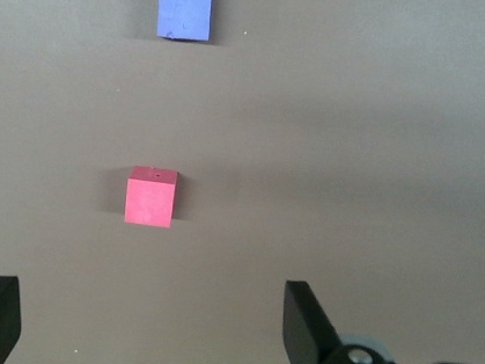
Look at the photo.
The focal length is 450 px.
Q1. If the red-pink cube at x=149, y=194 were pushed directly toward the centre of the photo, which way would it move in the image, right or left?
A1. Right

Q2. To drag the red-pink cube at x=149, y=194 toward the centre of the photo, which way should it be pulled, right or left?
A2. Right

